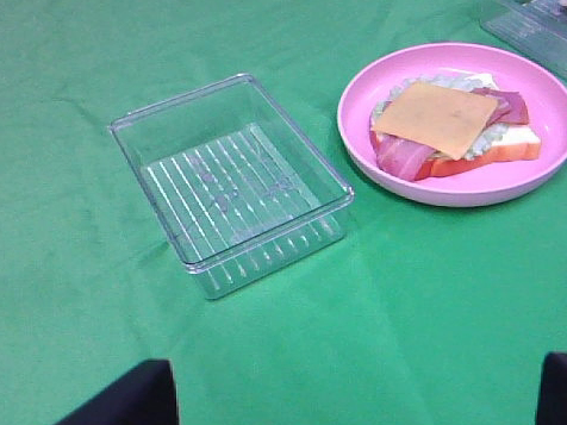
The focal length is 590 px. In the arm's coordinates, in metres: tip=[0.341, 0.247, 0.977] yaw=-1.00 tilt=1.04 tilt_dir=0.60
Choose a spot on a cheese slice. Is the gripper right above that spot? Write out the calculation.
Cheese slice: pixel (443, 119)
Where the gripper would land: below the image
Error right in the image ≈ 0.072 m
Error up in the image ≈ 0.353 m
Image right, in the arm's axes = (cos(yaw), sin(yaw)) = (cos(-1.00), sin(-1.00)) = (0.540, -0.841)
Image up, in the arm's axes = (-sin(yaw), cos(yaw)) = (0.841, 0.540)
Move = error right × image right + error up × image up = 0.072 × (0.540, -0.841) + 0.353 × (0.841, 0.540) = (0.336, 0.130) m
New position = tip + move = (0.341, 0.247) + (0.336, 0.130) = (0.677, 0.377) m
Distance to move = √(0.336² + 0.130²) = 0.360 m
Lined up (within 0.02 m)? 0.360 ≥ 0.02, so no
